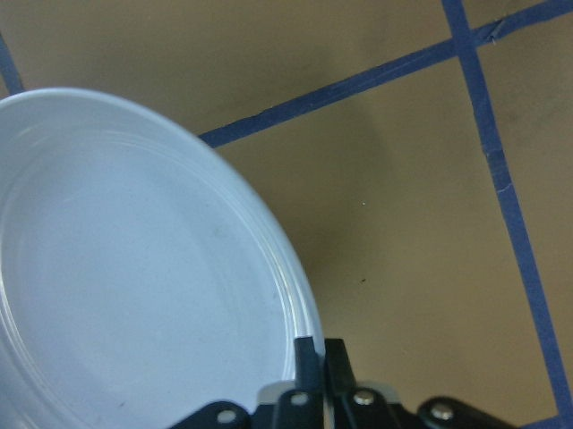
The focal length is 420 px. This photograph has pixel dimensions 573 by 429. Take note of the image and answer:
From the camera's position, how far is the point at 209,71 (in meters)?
0.233

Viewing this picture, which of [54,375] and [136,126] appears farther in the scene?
[54,375]

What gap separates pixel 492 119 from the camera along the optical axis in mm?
230

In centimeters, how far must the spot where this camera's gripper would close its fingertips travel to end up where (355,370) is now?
11.1

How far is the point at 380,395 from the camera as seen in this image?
0.371ft

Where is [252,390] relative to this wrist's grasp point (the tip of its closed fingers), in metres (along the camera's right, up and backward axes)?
(-0.027, -0.017, -0.017)

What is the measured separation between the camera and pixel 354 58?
0.749 feet

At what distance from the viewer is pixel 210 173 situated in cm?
15.1

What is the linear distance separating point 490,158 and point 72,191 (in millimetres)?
212

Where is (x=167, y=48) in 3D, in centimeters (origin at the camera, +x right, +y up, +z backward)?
(-6.7, 9.3, -23.2)

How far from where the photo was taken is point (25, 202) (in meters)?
0.177

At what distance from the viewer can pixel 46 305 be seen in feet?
0.624

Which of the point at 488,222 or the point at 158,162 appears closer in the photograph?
the point at 158,162

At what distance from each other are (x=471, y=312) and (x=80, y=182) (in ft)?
0.727

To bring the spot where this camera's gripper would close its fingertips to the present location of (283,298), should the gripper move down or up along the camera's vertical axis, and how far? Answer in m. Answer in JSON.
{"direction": "up", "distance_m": 0.025}

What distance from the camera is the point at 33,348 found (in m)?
0.195

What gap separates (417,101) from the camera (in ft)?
0.755

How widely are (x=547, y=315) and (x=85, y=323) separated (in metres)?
0.253

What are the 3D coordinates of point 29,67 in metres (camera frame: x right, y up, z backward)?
(-0.148, 0.085, -0.238)

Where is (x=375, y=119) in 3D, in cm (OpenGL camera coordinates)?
(4.9, 5.3, -23.3)

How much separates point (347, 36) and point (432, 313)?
0.168 metres

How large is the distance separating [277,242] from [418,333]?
14.7 centimetres

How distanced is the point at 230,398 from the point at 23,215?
12.0 centimetres

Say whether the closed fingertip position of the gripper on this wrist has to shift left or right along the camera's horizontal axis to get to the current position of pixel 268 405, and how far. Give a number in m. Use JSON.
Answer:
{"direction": "left", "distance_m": 0.017}

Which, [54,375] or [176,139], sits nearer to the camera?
[176,139]

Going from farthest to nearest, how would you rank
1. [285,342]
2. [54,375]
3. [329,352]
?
1. [54,375]
2. [285,342]
3. [329,352]

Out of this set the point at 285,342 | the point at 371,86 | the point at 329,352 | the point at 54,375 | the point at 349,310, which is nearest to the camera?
the point at 329,352
